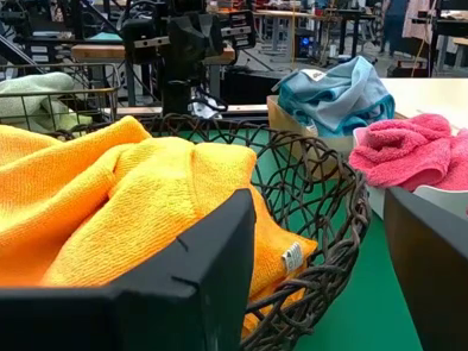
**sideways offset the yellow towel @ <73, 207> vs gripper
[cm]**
left: 15.1 centimeters

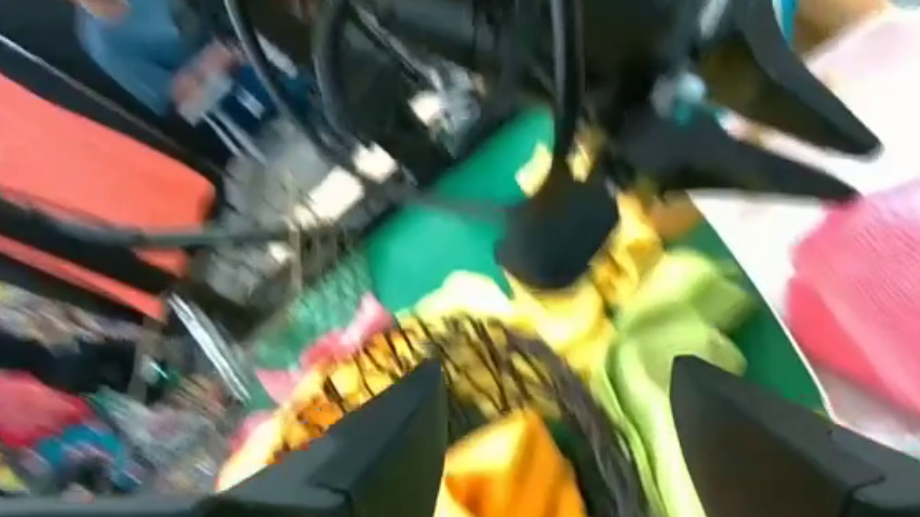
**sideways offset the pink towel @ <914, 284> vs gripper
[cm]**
right: 14.2 centimeters

